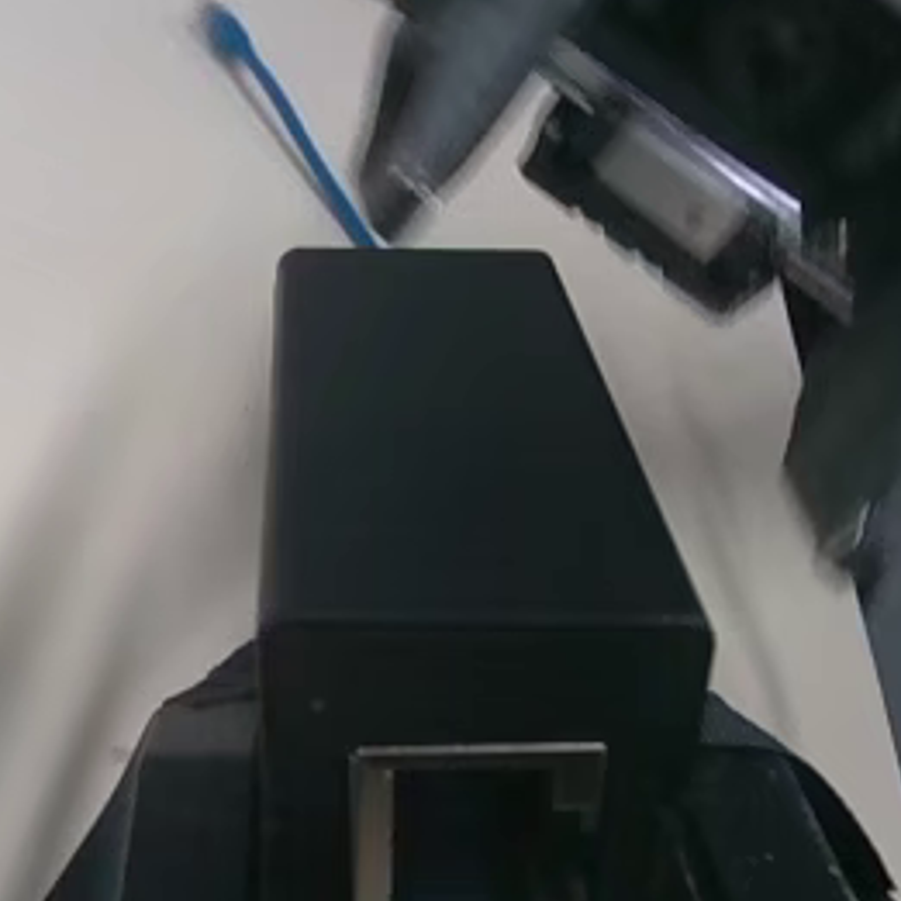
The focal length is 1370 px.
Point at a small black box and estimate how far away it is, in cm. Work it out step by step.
Position in the image: (485, 636)
Edge pixels: (264, 800), (667, 800)
Span in pixels = 667 − 264 = 403 px
Physical span ≈ 2.0 cm
Distance = focal length × physical span ÷ span in pixels = 1370 × 2.0 ÷ 403 = 6.8 cm
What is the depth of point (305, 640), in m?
0.065
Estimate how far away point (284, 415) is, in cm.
8.3
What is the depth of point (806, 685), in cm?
32.4
